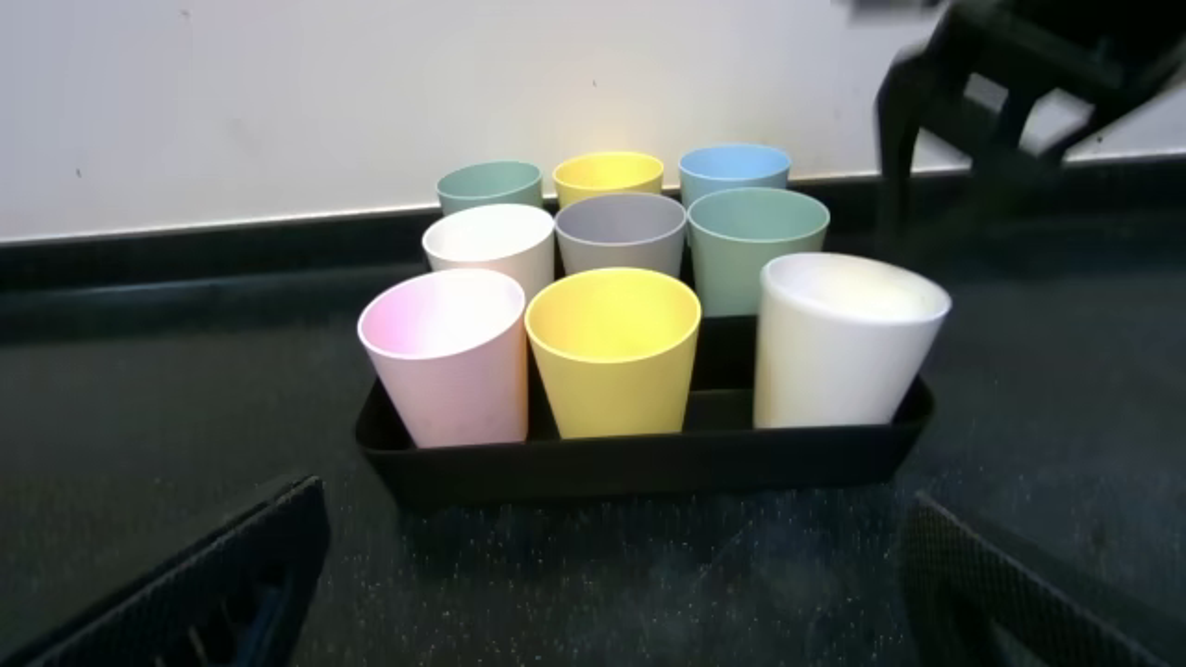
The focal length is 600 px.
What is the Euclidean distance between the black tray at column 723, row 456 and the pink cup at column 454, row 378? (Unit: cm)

13.7 cm

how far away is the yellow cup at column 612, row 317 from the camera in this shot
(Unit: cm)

34.7 cm

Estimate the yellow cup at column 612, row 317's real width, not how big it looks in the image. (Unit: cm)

7.4 cm

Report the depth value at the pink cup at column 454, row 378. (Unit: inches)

11.0 in

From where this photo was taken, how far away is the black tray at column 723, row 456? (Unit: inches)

11.7 in

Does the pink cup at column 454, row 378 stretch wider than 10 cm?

No

